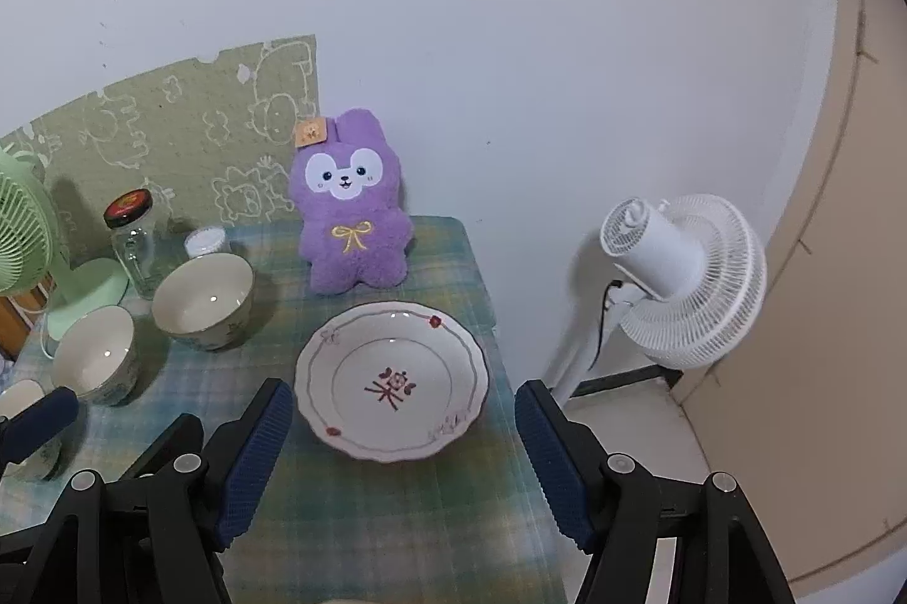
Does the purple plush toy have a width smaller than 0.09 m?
Nope.
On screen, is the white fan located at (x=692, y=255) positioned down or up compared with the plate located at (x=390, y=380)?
up
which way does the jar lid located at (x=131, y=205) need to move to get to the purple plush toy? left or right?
right
